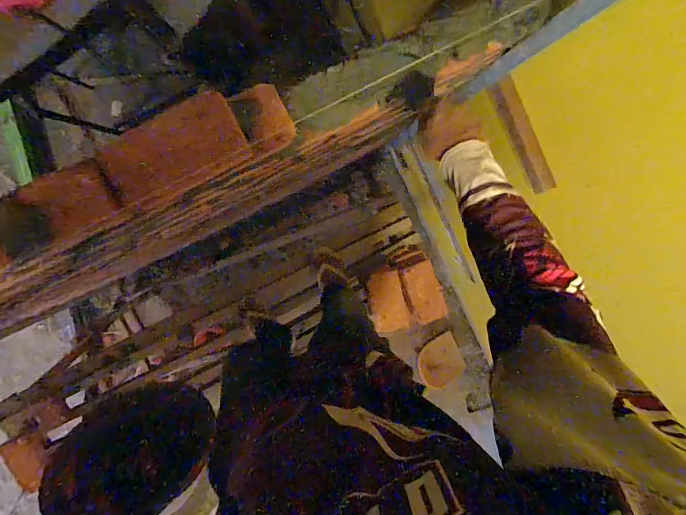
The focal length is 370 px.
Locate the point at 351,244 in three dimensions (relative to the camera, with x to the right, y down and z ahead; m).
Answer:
(0.034, -0.048, 1.281)

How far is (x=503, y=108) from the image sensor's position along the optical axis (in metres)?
0.97

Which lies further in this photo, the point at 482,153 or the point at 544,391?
the point at 482,153

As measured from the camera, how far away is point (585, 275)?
904 millimetres

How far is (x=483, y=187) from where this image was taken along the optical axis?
44.1 cm

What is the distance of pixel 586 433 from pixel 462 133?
3.356ft

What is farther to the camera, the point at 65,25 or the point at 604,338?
the point at 65,25

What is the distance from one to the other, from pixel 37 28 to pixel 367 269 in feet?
3.13

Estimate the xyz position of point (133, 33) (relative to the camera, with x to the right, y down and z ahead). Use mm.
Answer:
(-356, -384, 635)

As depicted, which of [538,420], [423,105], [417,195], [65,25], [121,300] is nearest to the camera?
[538,420]

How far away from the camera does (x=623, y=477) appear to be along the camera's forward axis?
203 mm

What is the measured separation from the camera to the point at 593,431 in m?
0.24

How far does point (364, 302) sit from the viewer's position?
126.7 centimetres

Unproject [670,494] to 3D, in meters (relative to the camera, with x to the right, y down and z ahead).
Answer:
(0.168, 0.120, 0.192)

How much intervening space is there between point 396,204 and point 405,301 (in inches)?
14.05

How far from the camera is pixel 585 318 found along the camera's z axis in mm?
358

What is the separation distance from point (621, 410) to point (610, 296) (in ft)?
2.37

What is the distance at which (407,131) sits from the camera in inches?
48.83

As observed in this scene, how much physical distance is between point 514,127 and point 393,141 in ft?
1.38

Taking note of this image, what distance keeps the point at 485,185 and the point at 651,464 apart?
0.31 m

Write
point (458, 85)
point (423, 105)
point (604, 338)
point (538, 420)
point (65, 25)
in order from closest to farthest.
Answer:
point (538, 420) → point (604, 338) → point (65, 25) → point (458, 85) → point (423, 105)

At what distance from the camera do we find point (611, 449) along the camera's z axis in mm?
223

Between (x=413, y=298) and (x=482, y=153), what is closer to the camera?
(x=482, y=153)
